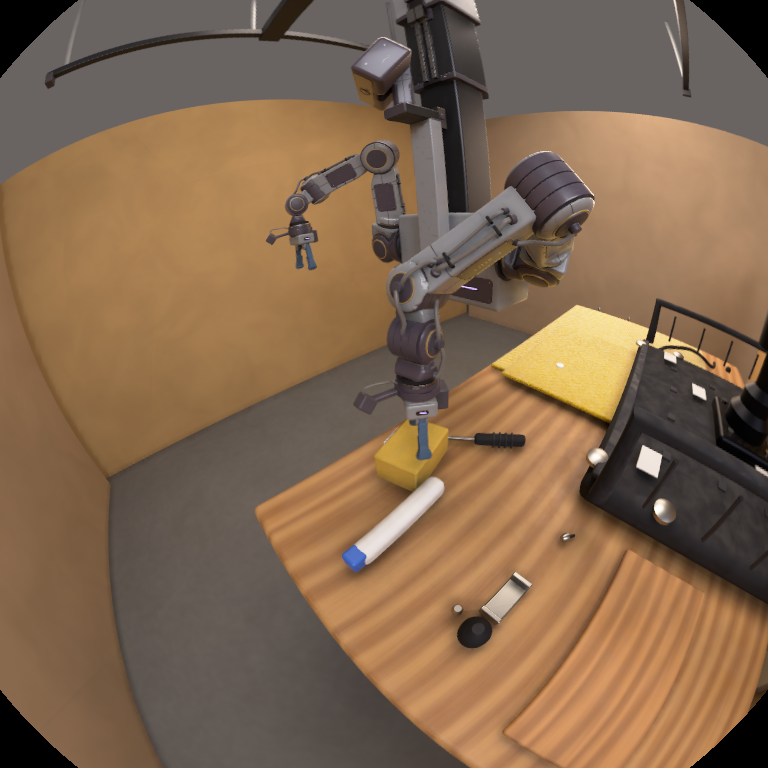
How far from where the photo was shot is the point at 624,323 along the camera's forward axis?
1.056 meters

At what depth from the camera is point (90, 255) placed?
98.6cm

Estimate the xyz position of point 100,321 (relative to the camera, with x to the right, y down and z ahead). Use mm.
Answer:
(-1709, -377, 1172)

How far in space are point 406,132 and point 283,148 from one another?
1.183m

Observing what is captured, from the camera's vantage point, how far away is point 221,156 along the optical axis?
1262 mm

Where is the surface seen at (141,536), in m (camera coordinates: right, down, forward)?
(-1.332, 0.838, 1.083)

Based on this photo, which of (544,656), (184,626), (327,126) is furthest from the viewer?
(327,126)

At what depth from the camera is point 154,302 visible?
1.385 metres

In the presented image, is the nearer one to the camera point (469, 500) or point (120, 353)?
point (469, 500)

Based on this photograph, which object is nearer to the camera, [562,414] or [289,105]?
[562,414]

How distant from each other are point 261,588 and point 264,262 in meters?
1.878

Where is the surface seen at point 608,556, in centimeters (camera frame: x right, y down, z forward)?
(36.1, 27.7, 32.1)

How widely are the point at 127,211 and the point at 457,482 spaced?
2.080 metres

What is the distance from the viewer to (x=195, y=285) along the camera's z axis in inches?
60.12

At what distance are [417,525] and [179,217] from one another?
196.9 centimetres

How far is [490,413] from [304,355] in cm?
183.0

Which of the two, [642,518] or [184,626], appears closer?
[642,518]

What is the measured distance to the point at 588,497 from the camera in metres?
0.402

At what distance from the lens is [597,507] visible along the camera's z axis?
0.404 metres

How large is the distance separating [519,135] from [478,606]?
10.237 feet

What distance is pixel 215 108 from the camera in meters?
1.056

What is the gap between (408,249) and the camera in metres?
0.696

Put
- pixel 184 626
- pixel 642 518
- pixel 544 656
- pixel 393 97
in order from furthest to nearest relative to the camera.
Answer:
pixel 184 626, pixel 393 97, pixel 642 518, pixel 544 656
